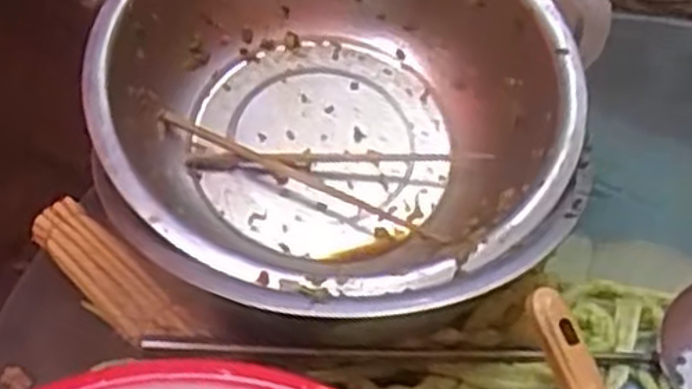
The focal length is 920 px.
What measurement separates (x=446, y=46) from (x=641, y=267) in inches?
9.32

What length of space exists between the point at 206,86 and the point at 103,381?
308mm

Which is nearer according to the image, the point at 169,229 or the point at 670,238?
the point at 169,229

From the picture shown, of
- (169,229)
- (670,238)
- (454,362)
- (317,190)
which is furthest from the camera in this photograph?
(670,238)

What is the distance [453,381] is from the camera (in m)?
0.645

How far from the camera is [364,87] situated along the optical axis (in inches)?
30.43

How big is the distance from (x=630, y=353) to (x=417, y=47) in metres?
0.289

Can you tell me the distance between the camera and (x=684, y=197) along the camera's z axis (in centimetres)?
85.5

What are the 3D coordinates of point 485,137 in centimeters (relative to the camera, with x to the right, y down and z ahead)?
(10.7, -4.5, 72.9)

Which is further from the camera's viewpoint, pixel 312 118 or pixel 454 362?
pixel 312 118

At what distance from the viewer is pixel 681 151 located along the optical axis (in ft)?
2.833

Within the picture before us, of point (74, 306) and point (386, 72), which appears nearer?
point (74, 306)

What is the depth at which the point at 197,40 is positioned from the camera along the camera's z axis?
76.4 centimetres

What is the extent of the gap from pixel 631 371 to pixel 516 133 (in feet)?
0.607

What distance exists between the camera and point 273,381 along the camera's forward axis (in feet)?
1.755

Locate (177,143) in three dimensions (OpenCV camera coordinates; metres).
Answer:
(-0.135, -0.041, 0.724)

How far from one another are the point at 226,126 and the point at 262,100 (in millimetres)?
40

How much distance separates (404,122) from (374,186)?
62 millimetres

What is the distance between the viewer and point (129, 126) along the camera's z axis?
668 mm

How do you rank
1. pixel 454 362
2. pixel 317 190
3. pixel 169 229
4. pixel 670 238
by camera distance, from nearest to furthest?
1. pixel 169 229
2. pixel 454 362
3. pixel 317 190
4. pixel 670 238

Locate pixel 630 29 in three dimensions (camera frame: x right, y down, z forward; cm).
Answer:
(27.9, -16.4, 94.2)

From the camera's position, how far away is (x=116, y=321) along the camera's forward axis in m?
0.662

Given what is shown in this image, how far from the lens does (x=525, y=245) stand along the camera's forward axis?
1.970 ft
